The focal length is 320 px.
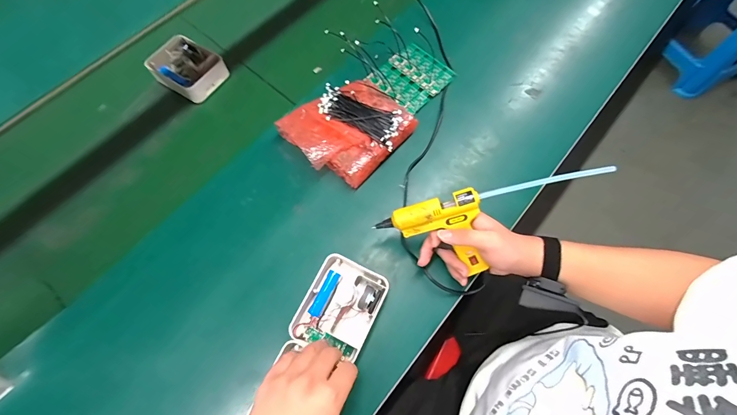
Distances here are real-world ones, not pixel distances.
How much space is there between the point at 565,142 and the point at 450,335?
497 millimetres

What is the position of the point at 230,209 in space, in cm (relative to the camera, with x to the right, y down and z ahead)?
(-25.5, 0.3, 59.9)

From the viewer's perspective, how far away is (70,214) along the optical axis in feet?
1.88

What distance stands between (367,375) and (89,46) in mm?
1215

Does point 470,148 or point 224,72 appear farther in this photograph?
point 224,72

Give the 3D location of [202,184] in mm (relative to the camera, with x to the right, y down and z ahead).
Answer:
(-310, -43, 606)

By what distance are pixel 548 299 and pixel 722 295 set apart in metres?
0.16

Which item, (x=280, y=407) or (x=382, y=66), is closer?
(x=280, y=407)

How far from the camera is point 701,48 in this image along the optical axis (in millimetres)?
1626

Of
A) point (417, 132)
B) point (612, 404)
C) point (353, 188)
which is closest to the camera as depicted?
point (612, 404)

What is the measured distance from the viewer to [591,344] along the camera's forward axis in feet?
1.21

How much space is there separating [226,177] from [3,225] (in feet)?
1.35

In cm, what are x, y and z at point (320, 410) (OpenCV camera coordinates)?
(-4.7, 19.9, 31.9)

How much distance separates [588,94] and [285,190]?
2.229ft

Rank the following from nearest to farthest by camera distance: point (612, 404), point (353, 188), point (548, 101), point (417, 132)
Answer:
point (612, 404), point (353, 188), point (417, 132), point (548, 101)

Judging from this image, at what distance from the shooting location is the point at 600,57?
0.70m

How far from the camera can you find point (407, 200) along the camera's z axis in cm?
55.1

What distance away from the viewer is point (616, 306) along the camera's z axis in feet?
1.43

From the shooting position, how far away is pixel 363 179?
54.2 cm

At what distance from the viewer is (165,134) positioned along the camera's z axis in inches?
24.35

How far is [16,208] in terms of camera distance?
607 millimetres

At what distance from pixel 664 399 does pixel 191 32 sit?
36.78 inches

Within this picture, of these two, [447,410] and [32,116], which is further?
[32,116]
